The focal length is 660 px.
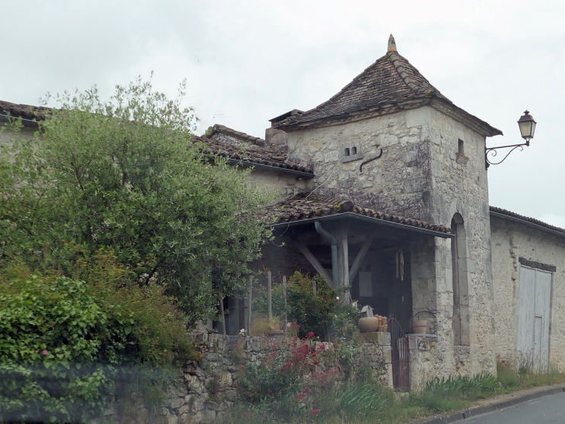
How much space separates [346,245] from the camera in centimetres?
1085

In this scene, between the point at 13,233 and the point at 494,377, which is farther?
the point at 494,377

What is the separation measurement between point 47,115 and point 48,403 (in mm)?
3895

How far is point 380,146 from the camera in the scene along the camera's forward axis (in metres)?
13.2

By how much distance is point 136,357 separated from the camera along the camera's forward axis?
663 cm

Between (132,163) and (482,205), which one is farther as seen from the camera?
(482,205)

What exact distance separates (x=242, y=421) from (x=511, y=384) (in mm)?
7825

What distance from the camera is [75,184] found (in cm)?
752

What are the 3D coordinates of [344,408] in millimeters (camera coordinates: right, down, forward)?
(817, 2585, 8719)

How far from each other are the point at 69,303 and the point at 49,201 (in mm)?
1925

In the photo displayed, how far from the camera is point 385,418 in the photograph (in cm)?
895

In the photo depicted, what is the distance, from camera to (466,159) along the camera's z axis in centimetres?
1381

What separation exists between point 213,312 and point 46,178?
2525mm

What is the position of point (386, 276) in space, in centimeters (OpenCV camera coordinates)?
(218, 135, 1388)

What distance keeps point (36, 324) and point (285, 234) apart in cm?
662

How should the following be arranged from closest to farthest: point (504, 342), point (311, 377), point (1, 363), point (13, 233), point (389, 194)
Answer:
point (1, 363)
point (13, 233)
point (311, 377)
point (389, 194)
point (504, 342)

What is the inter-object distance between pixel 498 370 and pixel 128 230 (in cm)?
997

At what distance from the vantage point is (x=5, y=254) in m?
7.29

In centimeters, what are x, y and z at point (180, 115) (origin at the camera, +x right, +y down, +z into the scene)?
(-130, -123, 838)

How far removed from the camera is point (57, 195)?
748 centimetres

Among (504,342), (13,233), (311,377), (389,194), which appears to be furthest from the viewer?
(504,342)

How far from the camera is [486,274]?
1403cm

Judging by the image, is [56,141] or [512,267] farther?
[512,267]
